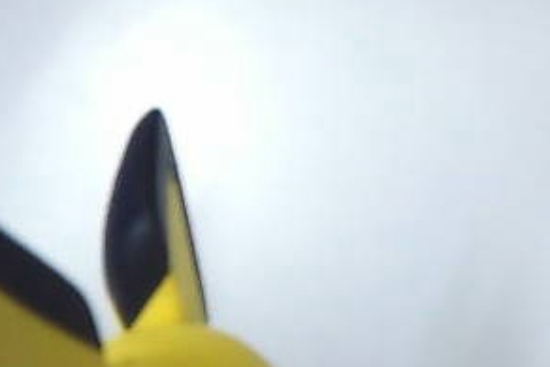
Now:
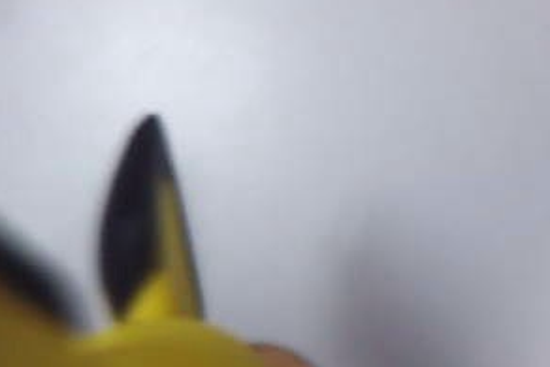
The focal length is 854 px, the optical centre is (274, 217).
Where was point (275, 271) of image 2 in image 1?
[312, 338]
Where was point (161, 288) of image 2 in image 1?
moved
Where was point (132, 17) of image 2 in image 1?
[183, 104]
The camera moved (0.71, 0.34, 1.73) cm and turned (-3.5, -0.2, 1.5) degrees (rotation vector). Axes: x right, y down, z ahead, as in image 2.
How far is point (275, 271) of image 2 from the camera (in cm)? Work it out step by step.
Same point in image 1: (312, 338)
Lens distortion: small
Without the rotation = (312, 338) rotated by (3.5, 0.2, -1.5) degrees = (317, 284)
Parallax in x = 317 - 275 = 42 px
Pixels from centre = 317 - 274 = 43 px
Depth = (focal length * move right - pixels from centre * move ahead) / parallax = (854 * 0.71 - 43 * 1.73) / 42 = (606.34 - 74.39) / 42 = 531.95 / 42 = 12.7 cm
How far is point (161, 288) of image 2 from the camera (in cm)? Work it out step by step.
Same point in image 1: it moved, so can't triangulate
Depth by eye: about 9.1 cm
